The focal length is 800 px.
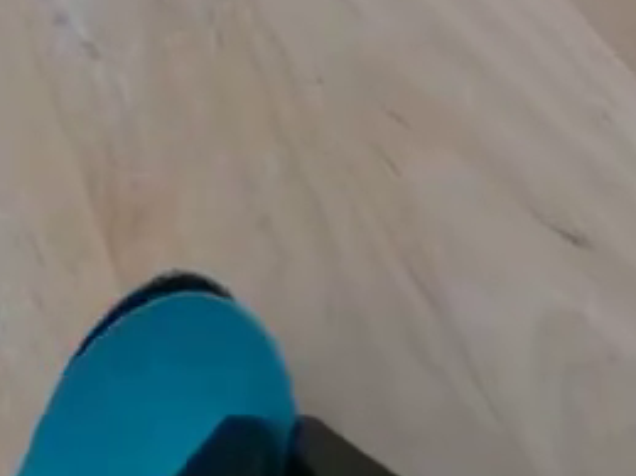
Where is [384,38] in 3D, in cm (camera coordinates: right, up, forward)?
(1.1, 3.7, 15.4)

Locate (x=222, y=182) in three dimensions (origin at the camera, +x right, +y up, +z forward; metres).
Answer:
(-0.018, 0.010, 0.147)

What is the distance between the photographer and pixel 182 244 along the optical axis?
5.65 inches

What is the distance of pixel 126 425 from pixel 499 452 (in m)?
0.056

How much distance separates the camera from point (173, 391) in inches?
4.65

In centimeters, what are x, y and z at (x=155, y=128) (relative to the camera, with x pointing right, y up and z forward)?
(-3.2, 2.2, 15.6)

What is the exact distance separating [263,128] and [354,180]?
2.1 centimetres

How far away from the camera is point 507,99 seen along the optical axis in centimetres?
14.3

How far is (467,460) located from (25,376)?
78 mm

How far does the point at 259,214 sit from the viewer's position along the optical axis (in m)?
0.143

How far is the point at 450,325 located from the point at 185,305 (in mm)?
41

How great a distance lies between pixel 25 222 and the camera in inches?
6.04

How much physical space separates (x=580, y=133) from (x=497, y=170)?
0.014 m

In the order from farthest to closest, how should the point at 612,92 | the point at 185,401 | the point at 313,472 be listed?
the point at 612,92 > the point at 185,401 > the point at 313,472

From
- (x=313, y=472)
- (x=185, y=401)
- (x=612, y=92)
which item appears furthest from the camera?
(x=612, y=92)

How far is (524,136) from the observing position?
139mm

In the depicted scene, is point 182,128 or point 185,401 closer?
point 185,401

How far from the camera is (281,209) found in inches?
5.61

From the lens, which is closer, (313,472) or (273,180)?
(313,472)

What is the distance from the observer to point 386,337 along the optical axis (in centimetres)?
12.8

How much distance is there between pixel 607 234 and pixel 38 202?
103mm

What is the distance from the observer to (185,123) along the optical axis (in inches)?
6.11

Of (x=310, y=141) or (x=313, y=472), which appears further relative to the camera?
(x=310, y=141)
